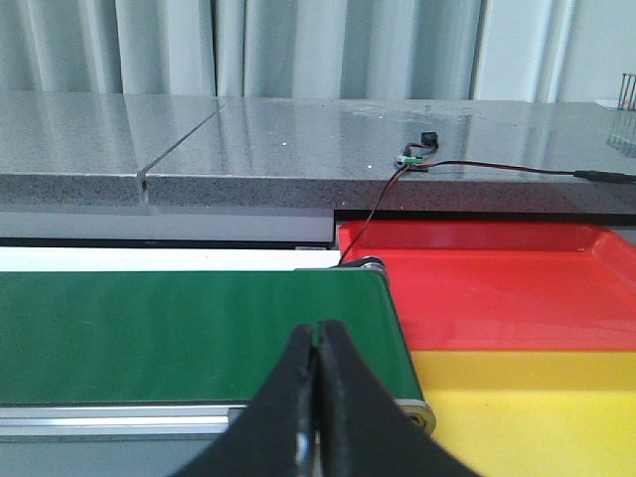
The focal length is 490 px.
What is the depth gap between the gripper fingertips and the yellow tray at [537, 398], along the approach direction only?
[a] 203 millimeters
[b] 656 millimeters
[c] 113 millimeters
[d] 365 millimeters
a
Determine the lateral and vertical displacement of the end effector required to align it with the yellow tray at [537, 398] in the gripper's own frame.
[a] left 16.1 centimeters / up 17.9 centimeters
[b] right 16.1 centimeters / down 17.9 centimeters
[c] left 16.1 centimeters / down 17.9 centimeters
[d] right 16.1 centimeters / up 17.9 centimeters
b
